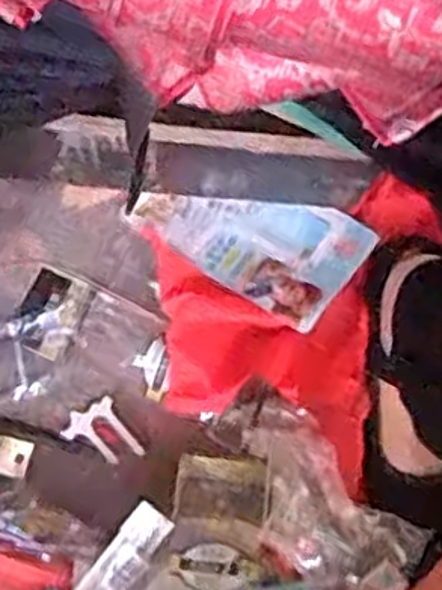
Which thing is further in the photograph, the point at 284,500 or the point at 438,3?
the point at 284,500

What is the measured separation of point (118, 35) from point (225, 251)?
38.6 cm

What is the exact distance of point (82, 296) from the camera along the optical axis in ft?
2.266

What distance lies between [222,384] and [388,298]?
13.0 cm

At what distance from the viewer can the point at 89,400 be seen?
0.682 meters

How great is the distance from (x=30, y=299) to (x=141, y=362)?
98 mm

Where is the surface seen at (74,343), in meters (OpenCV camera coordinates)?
(-0.111, 0.036, 0.685)

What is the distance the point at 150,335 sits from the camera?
0.689 meters

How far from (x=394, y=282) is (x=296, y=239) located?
8.5cm

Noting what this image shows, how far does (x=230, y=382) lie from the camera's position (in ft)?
2.123

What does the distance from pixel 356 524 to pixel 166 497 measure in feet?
0.443

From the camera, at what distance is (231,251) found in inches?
26.67

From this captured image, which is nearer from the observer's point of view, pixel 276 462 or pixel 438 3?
pixel 438 3

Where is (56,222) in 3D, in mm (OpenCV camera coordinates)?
(-129, -56, 700)

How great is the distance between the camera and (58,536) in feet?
2.057

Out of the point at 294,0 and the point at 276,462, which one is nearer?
the point at 294,0

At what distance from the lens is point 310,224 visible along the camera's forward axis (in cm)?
68.1

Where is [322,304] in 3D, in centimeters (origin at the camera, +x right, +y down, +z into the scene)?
(7.0, 0.6, 64.2)

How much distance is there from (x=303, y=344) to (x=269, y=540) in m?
0.137

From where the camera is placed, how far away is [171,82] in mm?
293

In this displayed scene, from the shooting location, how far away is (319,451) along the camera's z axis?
660mm
